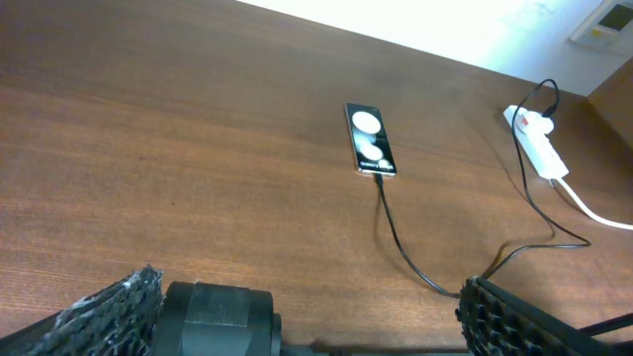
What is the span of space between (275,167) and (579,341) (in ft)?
1.431

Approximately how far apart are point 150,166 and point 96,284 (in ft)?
0.516

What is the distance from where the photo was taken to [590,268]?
1.798ft

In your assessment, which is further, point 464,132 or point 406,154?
point 464,132

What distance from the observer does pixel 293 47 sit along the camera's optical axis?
2.281 ft

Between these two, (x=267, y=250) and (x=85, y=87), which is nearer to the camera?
(x=267, y=250)

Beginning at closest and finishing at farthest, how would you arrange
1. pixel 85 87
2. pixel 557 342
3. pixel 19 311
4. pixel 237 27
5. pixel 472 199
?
pixel 557 342
pixel 19 311
pixel 85 87
pixel 472 199
pixel 237 27

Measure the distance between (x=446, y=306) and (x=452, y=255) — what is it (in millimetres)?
82

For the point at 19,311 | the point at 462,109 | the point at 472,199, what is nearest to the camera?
the point at 19,311

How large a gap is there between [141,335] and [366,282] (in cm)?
35.4

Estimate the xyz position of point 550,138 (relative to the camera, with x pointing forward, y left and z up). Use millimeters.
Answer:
(786, -576, 98)

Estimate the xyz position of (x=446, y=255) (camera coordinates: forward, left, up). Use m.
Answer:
(0.474, -0.191, -0.114)

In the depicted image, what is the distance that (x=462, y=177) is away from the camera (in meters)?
0.593

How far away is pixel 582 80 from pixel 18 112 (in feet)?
4.425

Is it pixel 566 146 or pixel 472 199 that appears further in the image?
pixel 566 146

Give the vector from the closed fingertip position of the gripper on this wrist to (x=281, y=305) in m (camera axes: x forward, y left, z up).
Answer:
(0.267, 0.040, -0.109)

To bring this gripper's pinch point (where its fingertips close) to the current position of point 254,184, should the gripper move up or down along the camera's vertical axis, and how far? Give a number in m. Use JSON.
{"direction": "up", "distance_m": 0.025}

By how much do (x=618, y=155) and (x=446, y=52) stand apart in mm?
528

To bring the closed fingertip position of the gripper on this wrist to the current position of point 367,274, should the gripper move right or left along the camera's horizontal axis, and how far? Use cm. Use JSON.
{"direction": "right", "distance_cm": 6.6}

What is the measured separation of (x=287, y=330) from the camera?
1.141 feet

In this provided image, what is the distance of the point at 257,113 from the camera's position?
538mm

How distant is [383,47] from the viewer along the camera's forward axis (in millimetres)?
817

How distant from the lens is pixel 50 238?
13.14 inches

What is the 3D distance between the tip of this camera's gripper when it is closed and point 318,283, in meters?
0.310

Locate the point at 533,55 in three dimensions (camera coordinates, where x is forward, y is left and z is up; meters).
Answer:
(0.905, -0.616, 0.349)

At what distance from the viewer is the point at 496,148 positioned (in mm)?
687

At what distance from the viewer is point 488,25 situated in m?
0.828
